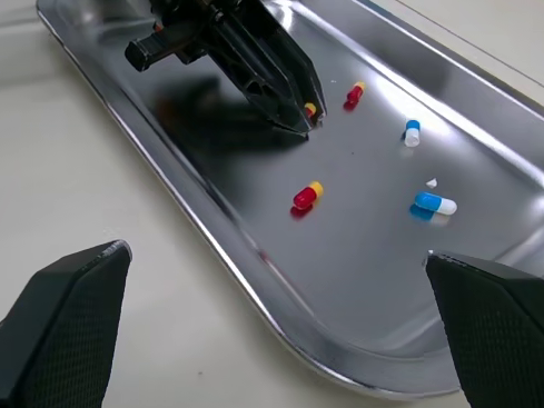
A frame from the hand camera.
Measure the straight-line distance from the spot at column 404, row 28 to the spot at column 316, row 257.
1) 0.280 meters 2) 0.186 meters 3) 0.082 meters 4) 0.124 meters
2)
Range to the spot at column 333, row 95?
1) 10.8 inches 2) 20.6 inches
1)
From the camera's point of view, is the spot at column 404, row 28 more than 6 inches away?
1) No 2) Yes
2)
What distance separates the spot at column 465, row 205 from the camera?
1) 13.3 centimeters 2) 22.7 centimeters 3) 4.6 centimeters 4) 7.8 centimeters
2)
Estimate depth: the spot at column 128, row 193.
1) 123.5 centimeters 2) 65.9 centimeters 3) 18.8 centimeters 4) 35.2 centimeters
3)
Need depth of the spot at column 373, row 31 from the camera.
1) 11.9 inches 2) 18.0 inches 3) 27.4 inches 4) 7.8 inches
1)
